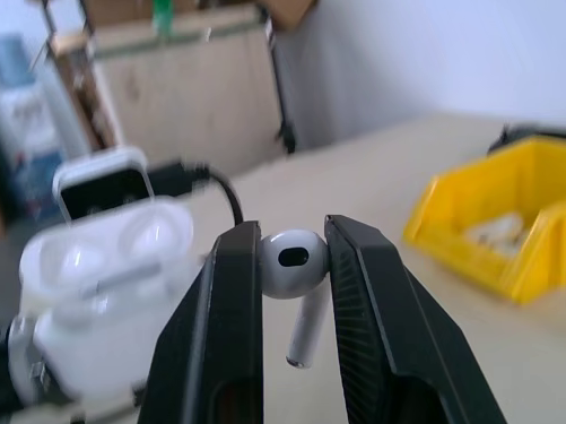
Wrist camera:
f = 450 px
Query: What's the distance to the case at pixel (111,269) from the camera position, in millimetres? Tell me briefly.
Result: The case at pixel (111,269) appears at a camera distance of 143 mm.
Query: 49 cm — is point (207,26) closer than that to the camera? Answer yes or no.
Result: No.
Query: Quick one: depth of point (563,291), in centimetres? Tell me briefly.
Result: The distance from the camera to point (563,291) is 35.9 cm.
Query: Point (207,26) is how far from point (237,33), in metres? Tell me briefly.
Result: A straight line from point (237,33) to point (207,26) would be 0.078 m long.
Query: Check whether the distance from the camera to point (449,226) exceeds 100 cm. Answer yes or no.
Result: No.
